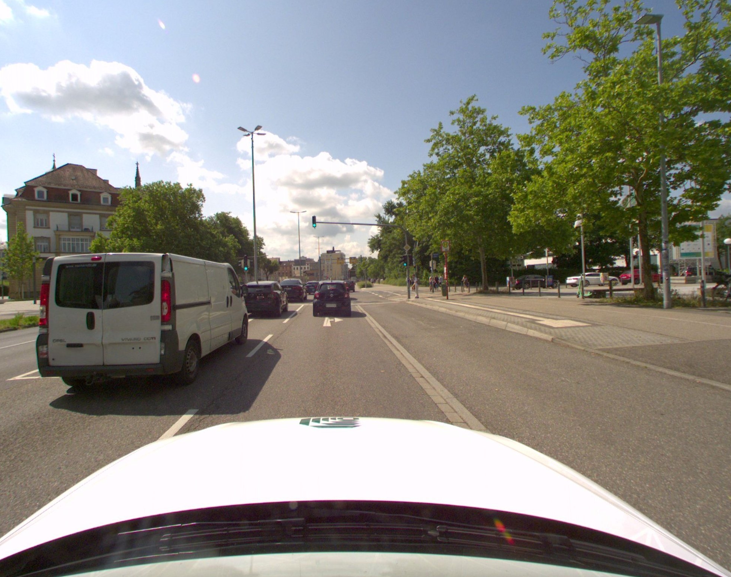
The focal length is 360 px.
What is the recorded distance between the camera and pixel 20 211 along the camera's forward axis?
49.5 metres

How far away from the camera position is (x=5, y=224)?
52.4 meters

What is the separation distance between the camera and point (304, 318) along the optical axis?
14.2 metres

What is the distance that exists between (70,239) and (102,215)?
6.93m

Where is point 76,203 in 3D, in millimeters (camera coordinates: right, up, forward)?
(-47359, 13604, 53912)

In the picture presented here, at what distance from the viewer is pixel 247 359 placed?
662 cm

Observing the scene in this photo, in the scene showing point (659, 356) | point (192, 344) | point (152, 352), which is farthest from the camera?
point (659, 356)

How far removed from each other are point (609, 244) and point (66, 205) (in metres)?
80.0

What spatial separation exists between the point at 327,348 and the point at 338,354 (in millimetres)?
727

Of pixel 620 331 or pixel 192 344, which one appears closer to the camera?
pixel 192 344

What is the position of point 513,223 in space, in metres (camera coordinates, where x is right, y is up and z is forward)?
(5.60, 2.50, 14.91)

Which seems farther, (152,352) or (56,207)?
(56,207)

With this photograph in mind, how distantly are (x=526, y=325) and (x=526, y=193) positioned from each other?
6.28 meters

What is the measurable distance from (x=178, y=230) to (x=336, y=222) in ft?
92.3

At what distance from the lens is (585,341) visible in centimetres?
764

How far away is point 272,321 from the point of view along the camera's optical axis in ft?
42.9

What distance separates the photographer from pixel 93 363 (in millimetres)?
4179

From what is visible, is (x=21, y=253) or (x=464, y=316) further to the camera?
(x=21, y=253)

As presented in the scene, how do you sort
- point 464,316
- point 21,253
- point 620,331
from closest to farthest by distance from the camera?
point 620,331 → point 464,316 → point 21,253

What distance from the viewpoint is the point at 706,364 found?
5753 millimetres

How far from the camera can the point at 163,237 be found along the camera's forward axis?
45.4m

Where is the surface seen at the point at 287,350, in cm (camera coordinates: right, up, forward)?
(-168, -129, 749)

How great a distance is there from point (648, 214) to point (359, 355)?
1355cm
